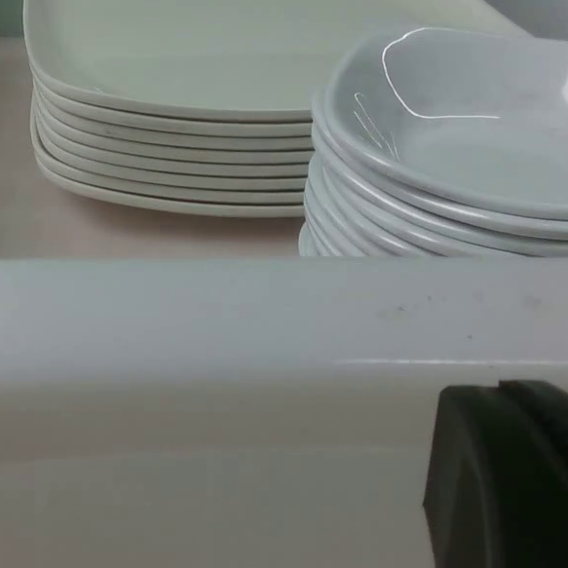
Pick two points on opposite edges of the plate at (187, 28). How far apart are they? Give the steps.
Physical size ≈ 23.6 cm
Edge pixels: (24, 34), (501, 15)
Size in the image = √((501 − 24)² + (34 − 15)²) = 477 px
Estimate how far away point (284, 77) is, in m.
0.475
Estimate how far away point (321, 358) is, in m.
0.132
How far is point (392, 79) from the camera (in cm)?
34.0
